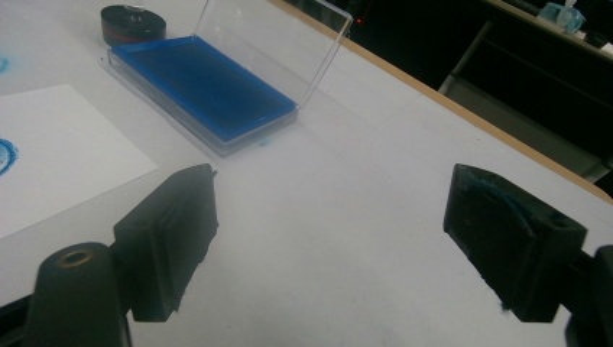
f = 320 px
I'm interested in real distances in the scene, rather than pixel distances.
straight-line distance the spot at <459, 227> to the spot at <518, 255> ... 2.2 cm
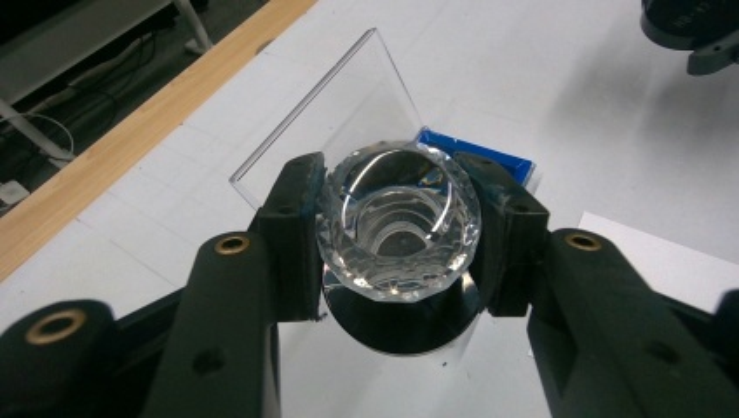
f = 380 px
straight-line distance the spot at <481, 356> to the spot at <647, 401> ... 17.5 cm
